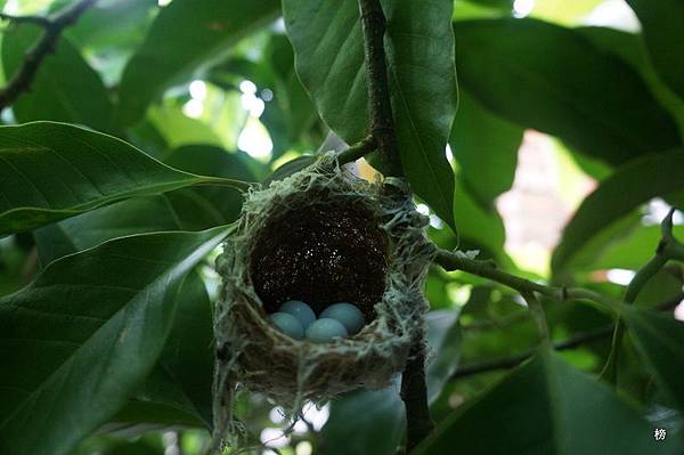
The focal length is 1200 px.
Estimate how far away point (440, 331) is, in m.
0.62
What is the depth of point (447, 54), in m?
0.50
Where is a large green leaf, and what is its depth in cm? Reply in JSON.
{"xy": [561, 88], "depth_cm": 65.6}
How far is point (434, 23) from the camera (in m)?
0.51
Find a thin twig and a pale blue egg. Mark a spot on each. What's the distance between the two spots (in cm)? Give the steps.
Thin twig: at (559, 347), depth ≈ 67.6 cm
Pale blue egg: at (345, 316), depth ≈ 53.4 cm
Gap across the image ≈ 12.3 cm
Depth gap = 67.6 − 53.4 = 14.2 cm
Straight-line distance = √(gap across the image² + depth gap²) = √(12.3² + 14.2²) = 18.8 cm
